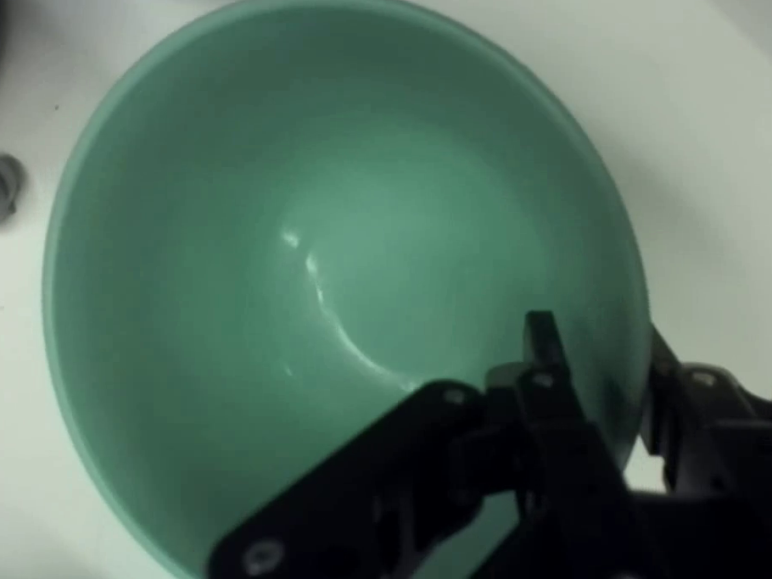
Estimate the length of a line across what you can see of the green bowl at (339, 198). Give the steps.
Real size ≈ 14.6 cm
Edge pixels: (45, 335), (613, 183)
Size in the image = √((613 − 45)² + (335 − 183)²) = 588 px
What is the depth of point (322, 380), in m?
0.214
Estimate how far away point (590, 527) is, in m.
0.079
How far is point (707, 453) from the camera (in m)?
0.104
